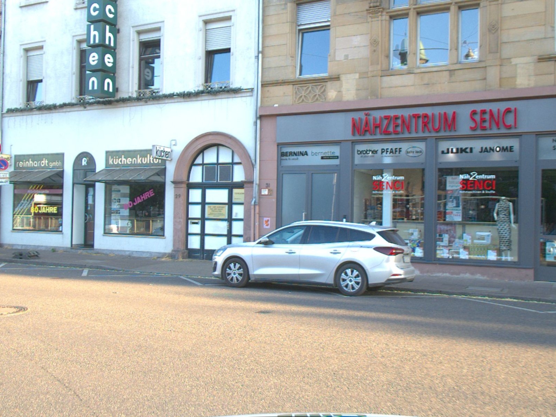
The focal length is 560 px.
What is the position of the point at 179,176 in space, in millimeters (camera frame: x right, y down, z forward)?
(-3261, -1012, 18753)

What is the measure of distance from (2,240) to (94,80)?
797cm

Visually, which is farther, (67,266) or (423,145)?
(67,266)

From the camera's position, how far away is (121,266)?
17.0 m

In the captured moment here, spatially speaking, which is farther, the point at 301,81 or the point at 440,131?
the point at 301,81

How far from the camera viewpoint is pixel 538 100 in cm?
1382

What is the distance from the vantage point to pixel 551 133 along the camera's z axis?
45.2 feet

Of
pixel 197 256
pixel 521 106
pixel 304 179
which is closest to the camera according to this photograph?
pixel 521 106

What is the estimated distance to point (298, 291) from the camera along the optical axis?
11.9 meters

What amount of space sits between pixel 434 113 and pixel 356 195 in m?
3.43

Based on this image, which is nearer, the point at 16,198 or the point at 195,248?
the point at 195,248

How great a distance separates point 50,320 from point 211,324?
2270mm

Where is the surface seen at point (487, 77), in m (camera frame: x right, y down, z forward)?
(5.44, -3.25, 14.43)

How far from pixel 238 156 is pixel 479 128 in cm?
737

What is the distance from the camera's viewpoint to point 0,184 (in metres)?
20.0

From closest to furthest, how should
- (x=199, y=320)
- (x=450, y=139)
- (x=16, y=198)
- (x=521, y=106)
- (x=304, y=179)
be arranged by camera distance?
(x=199, y=320) < (x=521, y=106) < (x=450, y=139) < (x=304, y=179) < (x=16, y=198)

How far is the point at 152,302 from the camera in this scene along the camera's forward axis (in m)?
9.74

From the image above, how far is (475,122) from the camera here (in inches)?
570

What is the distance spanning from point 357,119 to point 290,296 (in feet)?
21.8

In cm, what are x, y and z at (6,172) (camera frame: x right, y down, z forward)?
(-959, -122, 2006)

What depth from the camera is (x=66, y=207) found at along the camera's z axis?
69.1ft

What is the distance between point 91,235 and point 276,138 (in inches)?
389

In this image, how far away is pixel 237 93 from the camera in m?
17.8
